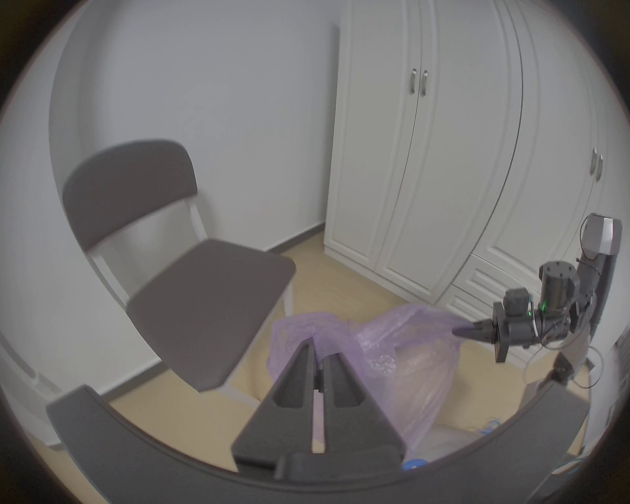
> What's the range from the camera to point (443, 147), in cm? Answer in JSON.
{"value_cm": 48.7}
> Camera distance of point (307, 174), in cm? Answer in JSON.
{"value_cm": 105.8}
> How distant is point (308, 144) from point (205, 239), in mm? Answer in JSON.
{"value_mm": 818}
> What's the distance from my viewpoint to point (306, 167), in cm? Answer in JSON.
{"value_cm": 102.4}
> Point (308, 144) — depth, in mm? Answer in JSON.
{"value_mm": 942}
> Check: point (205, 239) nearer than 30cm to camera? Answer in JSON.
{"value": false}
